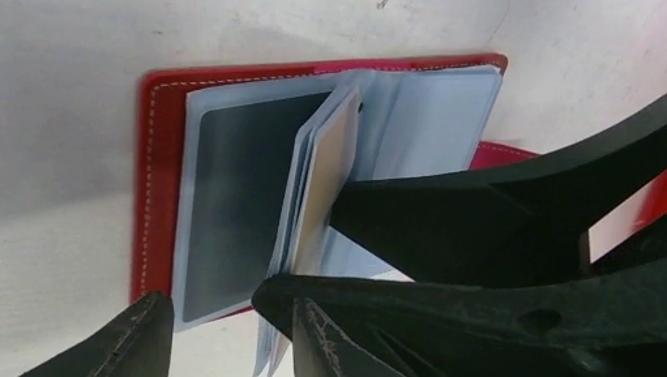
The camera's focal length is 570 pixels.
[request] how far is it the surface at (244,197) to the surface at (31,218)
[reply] 7.2 centimeters
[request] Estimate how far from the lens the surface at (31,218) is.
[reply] 15.3 centimeters
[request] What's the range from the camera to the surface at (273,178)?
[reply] 20.3 centimeters
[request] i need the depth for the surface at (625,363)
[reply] 13.0 centimeters
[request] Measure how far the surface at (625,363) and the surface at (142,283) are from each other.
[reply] 14.5 centimeters
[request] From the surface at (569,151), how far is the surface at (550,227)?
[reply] 2.5 centimeters
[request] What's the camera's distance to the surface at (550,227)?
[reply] 20.1 centimeters
